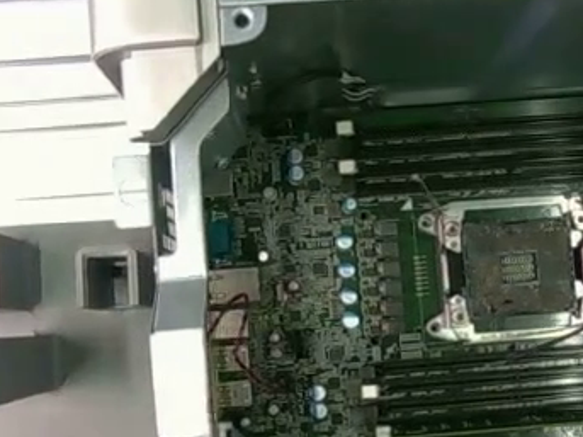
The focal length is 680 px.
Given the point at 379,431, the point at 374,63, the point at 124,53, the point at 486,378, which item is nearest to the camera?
the point at 124,53

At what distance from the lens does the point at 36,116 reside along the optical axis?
38.9 centimetres

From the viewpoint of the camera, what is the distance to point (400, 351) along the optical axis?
1.156 ft

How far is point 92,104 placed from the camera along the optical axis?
390mm

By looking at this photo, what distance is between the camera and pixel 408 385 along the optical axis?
34.6cm

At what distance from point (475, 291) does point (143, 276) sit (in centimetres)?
17.3

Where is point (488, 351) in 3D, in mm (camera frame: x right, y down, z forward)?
(105, 70, 350)

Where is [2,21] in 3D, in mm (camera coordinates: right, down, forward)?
(-164, -111, 398)

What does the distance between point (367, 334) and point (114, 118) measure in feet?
0.610

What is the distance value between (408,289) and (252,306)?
0.085 metres

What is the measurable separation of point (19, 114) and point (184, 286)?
0.729 feet

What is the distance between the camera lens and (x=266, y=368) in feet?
1.149

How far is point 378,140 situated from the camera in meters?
0.366

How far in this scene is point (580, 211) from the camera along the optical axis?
357mm

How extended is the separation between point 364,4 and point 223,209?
0.160 metres

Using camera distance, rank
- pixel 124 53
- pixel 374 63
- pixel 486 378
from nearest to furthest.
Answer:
pixel 124 53 → pixel 374 63 → pixel 486 378

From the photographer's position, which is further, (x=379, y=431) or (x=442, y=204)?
(x=442, y=204)

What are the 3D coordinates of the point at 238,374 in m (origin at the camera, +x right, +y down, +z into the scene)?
(-0.027, 0.079, 0.336)

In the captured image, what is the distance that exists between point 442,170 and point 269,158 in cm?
9.3

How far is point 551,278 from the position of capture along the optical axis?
35.4cm

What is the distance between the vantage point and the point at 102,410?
36.0 cm

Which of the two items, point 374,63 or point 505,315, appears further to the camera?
point 505,315
